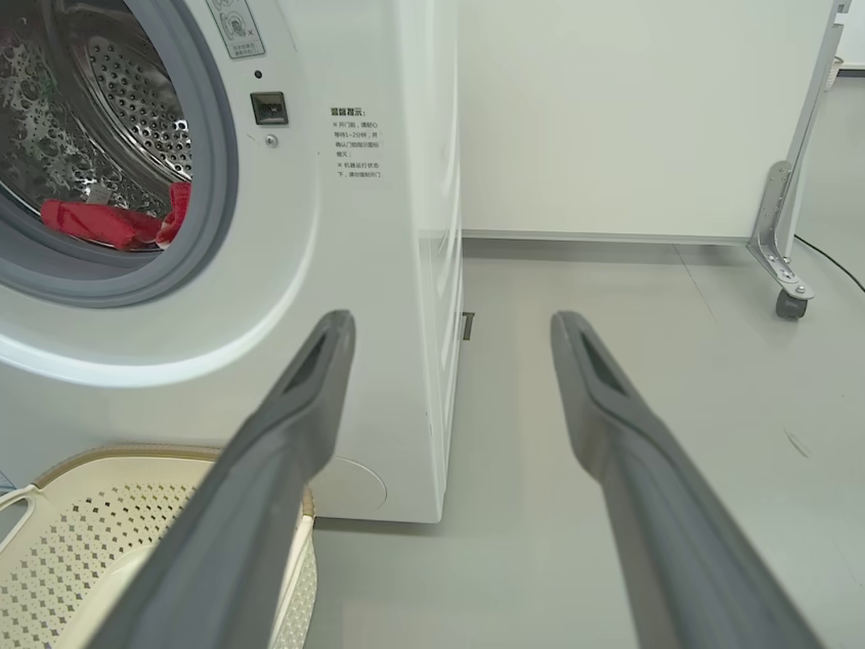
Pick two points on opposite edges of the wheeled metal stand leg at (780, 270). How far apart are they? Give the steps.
Physical size ≈ 25.5 cm
Endpoints: (766, 184), (788, 319)
Size in the image = √((788 - 766)² + (319 - 184)²) = 137 px
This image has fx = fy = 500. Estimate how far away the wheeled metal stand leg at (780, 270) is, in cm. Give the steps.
Distance = focal length · physical size / size in the image = 500 · 25.5 / 137 = 93.1 cm
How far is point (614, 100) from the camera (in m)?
0.854
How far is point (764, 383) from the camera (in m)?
0.742
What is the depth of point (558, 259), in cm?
109.7
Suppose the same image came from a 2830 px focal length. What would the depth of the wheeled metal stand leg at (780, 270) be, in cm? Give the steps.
Distance = focal length · physical size / size in the image = 2830 · 25.5 / 137 = 526.8 cm
